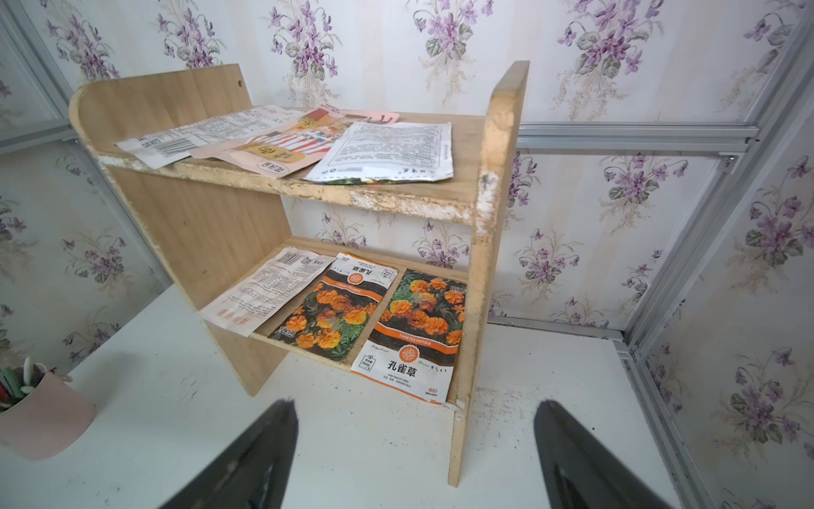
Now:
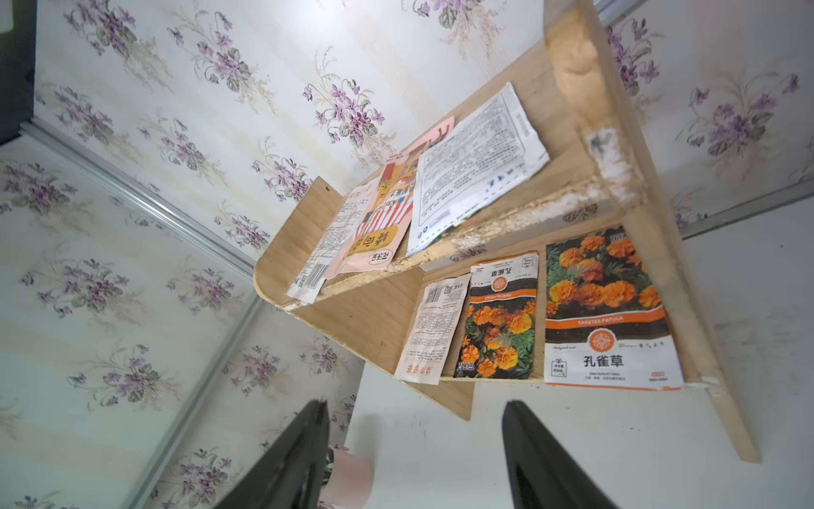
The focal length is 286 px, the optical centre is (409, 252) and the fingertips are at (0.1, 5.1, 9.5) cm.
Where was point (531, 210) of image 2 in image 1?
[423, 203]
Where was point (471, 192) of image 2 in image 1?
[387, 167]
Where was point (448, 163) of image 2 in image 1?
[379, 139]
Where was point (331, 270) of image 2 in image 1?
[203, 151]
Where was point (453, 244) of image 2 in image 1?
[350, 196]
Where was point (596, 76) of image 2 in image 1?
[506, 136]
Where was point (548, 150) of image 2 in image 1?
[454, 174]
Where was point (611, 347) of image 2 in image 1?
[412, 361]
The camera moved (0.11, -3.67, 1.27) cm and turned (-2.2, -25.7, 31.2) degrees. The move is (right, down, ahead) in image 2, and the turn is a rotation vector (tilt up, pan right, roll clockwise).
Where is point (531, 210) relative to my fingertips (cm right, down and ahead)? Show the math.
In image 1: (423, 203)
Lens distortion: small
With the camera's turn undone = (423, 203) rotated by (2.2, 25.7, -31.2) degrees = (521, 149)
Shift in y = 149 - 210 = -61 px
Pixels from centre = 149 - 252 = -103 px
Depth = (focal length * move down - pixels from centre * move ahead) / shift = (286 * (-3.67) - (-103) * 1.27) / (-61) = (-1049.62 - (-130.81)) / (-61) = -918.81 / (-61) = 15.1 cm
Right of the camera = (x - centre x) * depth / focal length = (531 - 409) * 15.1 / 286 = 6.4 cm
Down from the camera = (y - centre y) * depth / focal length = (210 - 252) * 15.1 / 286 = -2.2 cm
Offset = (right, down, depth) - fingertips = (6.4, -2.2, 15.1) - (0.1, 5.1, 9.5) = (6.3, -7.3, 5.6) cm
Between the fingers? no
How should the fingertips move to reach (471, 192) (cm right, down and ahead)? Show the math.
In image 1: (387, 167)
Lens distortion: small
With the camera's turn undone = (387, 167) rotated by (2.2, 25.7, -31.2) degrees = (466, 142)
Shift in y = 142 - 192 = -50 px
Pixels from centre = 142 - 252 = -110 px
Depth = (focal length * move down - pixels from centre * move ahead) / shift = (286 * (-3.67) - (-110) * 1.27) / (-50) = (-1049.62 - (-139.7)) / (-50) = -909.92 / (-50) = 18.2 cm
Right of the camera ≈ 4.0 cm
Down from the camera ≈ -3.6 cm
Offset = (right, down, depth) - fingertips = (4.0, -3.6, 18.2) - (0.1, 5.1, 9.5) = (3.9, -8.7, 8.7) cm
Between the fingers? no
